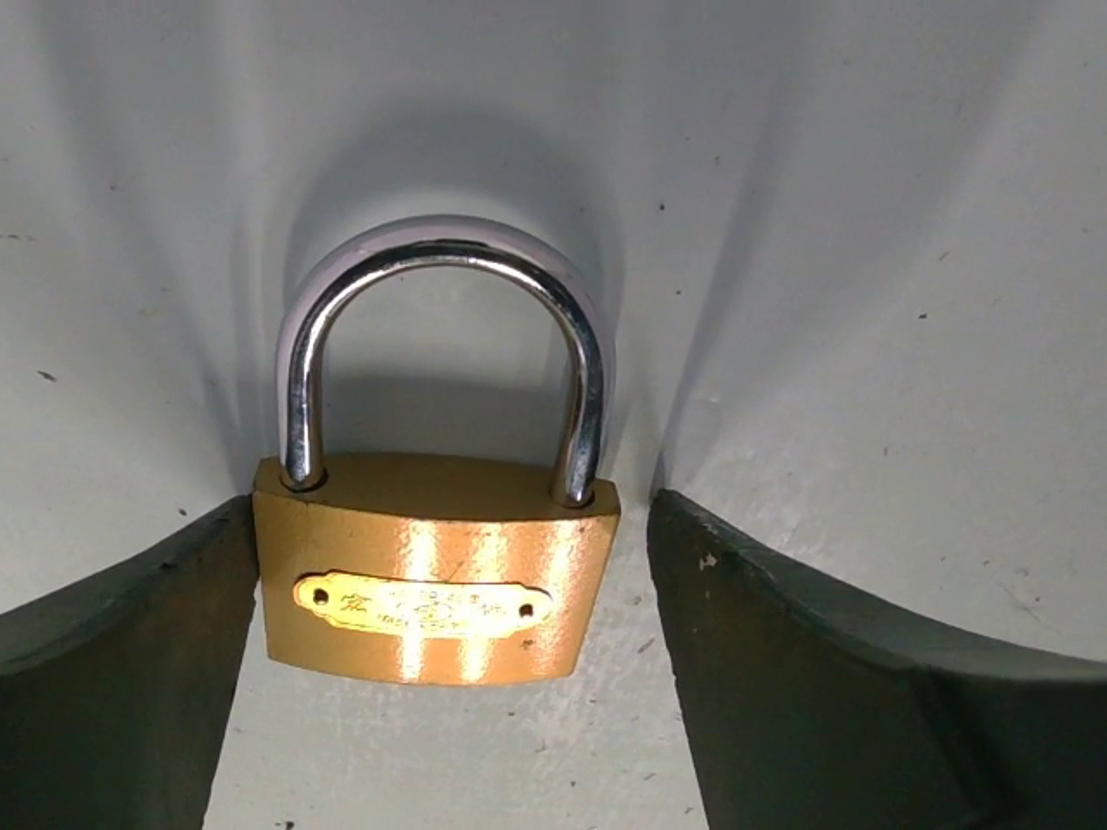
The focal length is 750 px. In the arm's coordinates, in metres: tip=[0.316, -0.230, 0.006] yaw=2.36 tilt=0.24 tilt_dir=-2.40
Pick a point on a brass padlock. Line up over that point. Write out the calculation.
Brass padlock: at (435, 554)
Spot straight below the gripper: (455, 510)
Error right in the picture ≈ -0.004 m
Error up in the picture ≈ 0.006 m (measured parallel to the ground, though from here the point appears below the landing spot)
Picture right, in the arm's axes = (cos(yaw), sin(yaw)) = (cos(2.36), sin(2.36)) = (-0.710, 0.704)
Picture up, in the arm's axes = (-sin(yaw), cos(yaw)) = (-0.704, -0.710)
Move = error right × picture right + error up × picture up = -0.004 × (-0.710, 0.704) + 0.006 × (-0.704, -0.710) = (-0.001, -0.007) m
Target = tip + move = (0.316, -0.230) + (-0.001, -0.007) = (0.315, -0.237) m
Distance to move = √((-0.001)² + (-0.007)²) = 0.007 m
Lined up before moving (within 0.02 m)? 0.007 < 0.02, so yes
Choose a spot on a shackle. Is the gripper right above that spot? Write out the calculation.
Shackle: at (414, 242)
Spot straight below the gripper: (455, 510)
Error right in the picture ≈ -0.005 m
Error up in the picture ≈ 0.059 m
Picture right, in the arm's axes = (cos(yaw), sin(yaw)) = (cos(2.36), sin(2.36)) = (-0.710, 0.704)
Picture up, in the arm's axes = (-sin(yaw), cos(yaw)) = (-0.704, -0.710)
Move = error right × picture right + error up × picture up = -0.005 × (-0.710, 0.704) + 0.059 × (-0.704, -0.710) = (-0.038, -0.045) m
Target = tip + move = (0.316, -0.230) + (-0.038, -0.045) = (0.278, -0.275) m
Distance to move = √((-0.038)² + (-0.045)²) = 0.059 m
Lined up (within 0.02 m)? 0.059 ≥ 0.02, so no
